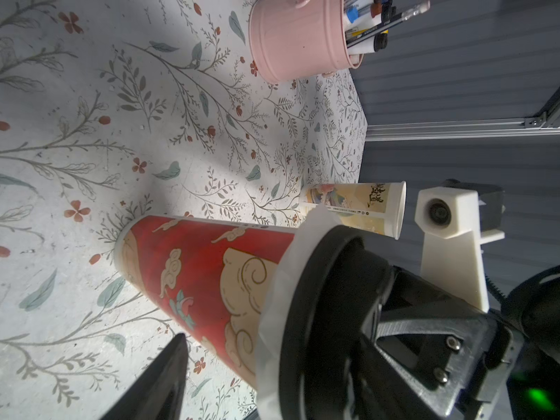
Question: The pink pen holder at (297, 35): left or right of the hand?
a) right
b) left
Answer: a

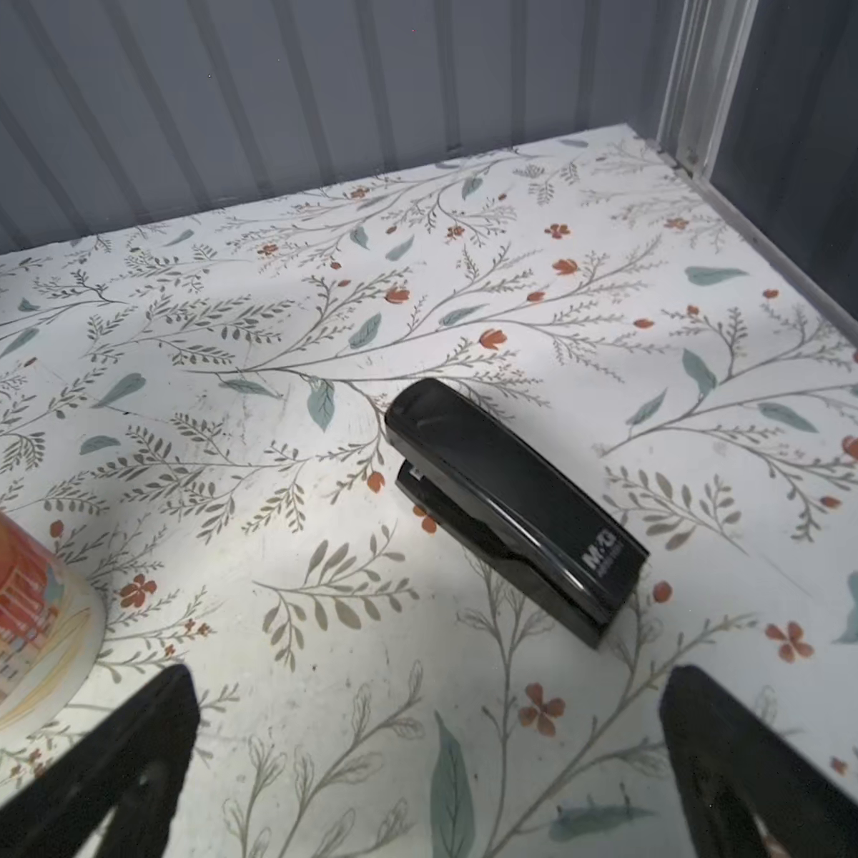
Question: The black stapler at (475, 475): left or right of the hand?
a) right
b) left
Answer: a

